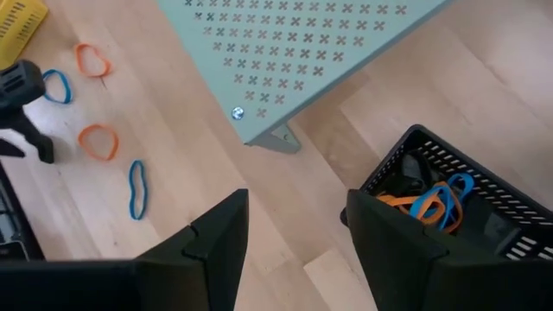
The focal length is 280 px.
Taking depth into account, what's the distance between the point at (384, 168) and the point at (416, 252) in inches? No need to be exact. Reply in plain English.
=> Roughly 8 inches.
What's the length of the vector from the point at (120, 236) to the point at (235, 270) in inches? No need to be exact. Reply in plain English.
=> About 15 inches apart.
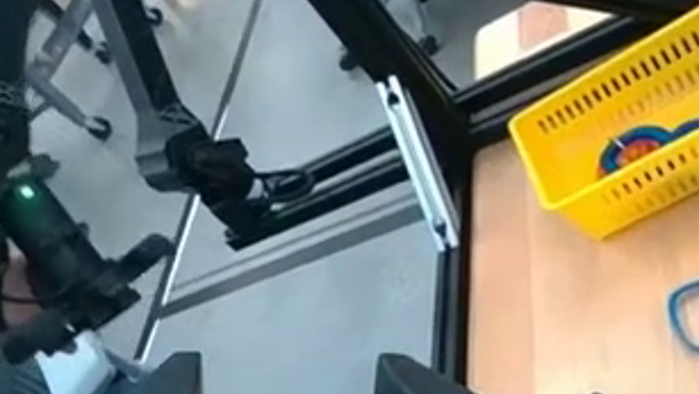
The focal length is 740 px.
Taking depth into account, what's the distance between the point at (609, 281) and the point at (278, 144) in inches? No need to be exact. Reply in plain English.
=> Roughly 91 inches.
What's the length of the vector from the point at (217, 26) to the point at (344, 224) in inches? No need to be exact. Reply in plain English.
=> About 92 inches apart.
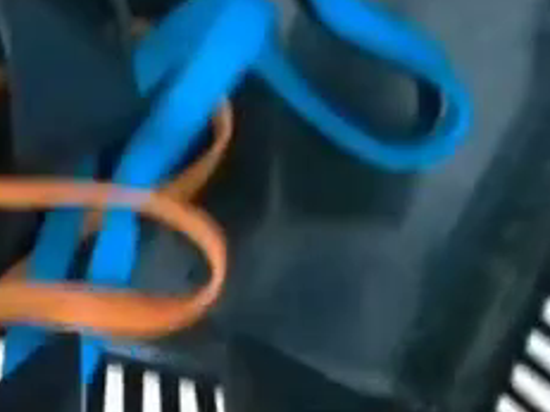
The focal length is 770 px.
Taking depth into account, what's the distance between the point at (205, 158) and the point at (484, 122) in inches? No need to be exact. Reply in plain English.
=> Roughly 2 inches.
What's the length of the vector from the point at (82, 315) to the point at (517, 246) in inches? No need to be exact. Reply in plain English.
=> About 3 inches apart.
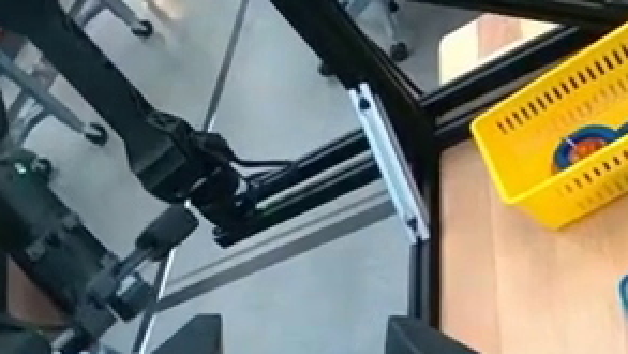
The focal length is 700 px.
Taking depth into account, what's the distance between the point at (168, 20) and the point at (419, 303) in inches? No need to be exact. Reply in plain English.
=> Roughly 186 inches.
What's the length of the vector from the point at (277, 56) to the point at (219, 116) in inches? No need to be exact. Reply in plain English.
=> About 15 inches apart.
